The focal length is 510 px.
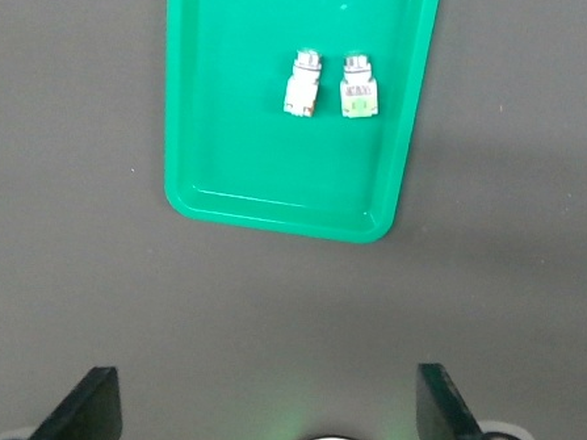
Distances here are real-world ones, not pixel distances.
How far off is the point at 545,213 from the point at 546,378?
0.242 m

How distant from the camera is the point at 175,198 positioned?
0.593 m

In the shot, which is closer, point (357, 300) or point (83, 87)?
point (83, 87)

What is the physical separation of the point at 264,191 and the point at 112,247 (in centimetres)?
21.9

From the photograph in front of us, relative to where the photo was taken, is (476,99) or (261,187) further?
(261,187)

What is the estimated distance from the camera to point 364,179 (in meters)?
0.586

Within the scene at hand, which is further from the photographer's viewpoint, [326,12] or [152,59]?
[152,59]

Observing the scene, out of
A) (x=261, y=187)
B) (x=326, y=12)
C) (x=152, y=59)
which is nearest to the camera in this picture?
(x=326, y=12)

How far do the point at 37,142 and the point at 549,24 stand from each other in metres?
0.587

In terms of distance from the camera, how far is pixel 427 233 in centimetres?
60.6

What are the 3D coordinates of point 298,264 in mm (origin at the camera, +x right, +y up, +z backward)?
(7, -56, -642)

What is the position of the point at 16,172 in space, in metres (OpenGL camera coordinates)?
(-0.344, 0.059, -0.633)

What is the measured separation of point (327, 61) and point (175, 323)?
40.3 centimetres

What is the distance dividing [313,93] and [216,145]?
13.4cm

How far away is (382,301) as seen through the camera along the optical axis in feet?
2.137

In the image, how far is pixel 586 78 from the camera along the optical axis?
20.29 inches

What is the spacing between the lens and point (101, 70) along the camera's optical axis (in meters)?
0.568

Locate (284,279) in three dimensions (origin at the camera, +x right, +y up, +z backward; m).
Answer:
(-0.012, -0.075, -0.653)

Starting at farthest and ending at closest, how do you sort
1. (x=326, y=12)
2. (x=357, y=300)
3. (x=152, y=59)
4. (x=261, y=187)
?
(x=357, y=300) → (x=261, y=187) → (x=152, y=59) → (x=326, y=12)

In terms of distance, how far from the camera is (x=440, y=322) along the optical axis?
2.148 ft

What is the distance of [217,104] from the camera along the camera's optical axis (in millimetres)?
571

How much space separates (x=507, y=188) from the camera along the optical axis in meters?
0.573

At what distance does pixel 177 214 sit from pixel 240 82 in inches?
7.25
